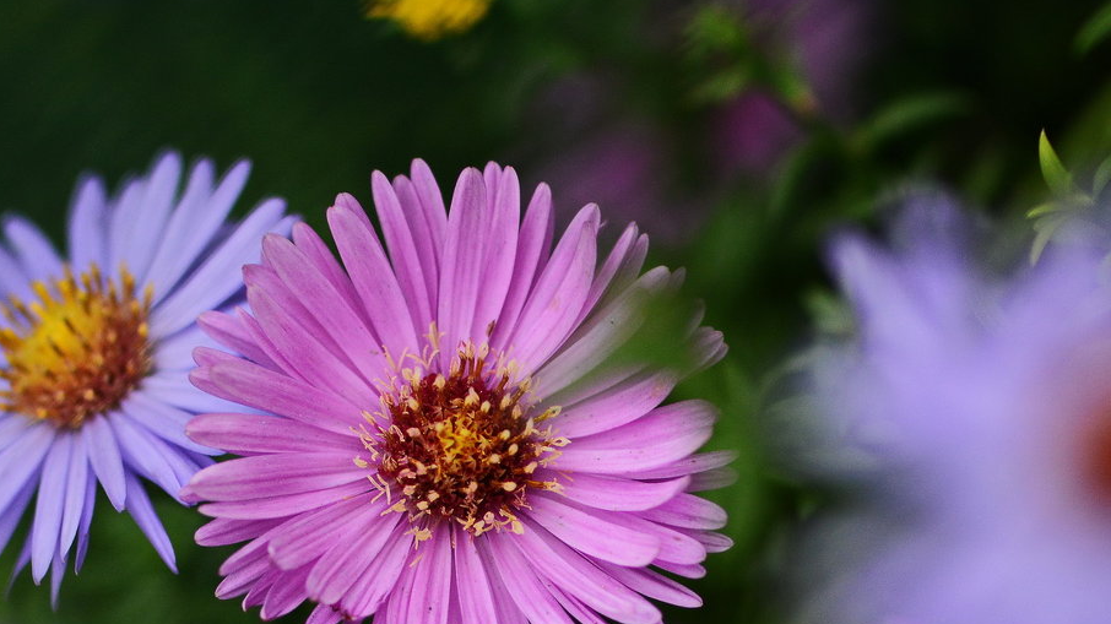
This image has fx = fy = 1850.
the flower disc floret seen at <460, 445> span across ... 1.3 centimeters.
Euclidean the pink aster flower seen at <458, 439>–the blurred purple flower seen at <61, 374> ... 3.1 centimeters.
